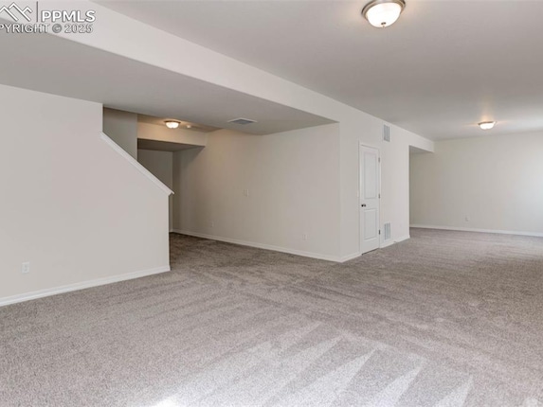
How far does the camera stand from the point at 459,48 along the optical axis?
305 centimetres

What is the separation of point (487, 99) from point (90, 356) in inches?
231

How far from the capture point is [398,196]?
702 cm

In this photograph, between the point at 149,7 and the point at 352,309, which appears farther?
the point at 352,309

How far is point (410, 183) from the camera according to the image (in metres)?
9.53

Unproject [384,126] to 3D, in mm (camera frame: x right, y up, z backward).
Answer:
(2296, 1570, -6356)

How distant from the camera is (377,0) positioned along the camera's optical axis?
7.50ft

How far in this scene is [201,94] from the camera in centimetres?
359

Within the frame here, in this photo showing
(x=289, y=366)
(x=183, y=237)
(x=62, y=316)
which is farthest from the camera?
(x=183, y=237)

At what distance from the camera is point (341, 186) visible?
513cm

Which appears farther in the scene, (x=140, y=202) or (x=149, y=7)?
(x=140, y=202)

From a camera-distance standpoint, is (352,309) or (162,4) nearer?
(162,4)

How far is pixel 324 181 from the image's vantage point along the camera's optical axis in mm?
5295

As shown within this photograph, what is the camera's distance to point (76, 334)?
8.58 feet

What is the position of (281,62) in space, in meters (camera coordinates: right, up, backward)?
(0.12, 1.54, -3.45)

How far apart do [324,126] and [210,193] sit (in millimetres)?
3402

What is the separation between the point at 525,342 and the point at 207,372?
7.73ft

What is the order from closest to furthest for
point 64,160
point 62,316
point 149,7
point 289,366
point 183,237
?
point 289,366 < point 149,7 < point 62,316 < point 64,160 < point 183,237

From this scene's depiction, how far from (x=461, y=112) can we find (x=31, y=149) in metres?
6.41

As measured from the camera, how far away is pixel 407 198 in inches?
298

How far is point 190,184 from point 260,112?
4262mm

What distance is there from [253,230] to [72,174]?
351 cm

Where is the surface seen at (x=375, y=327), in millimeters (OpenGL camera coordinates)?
(888, -1052, -2659)
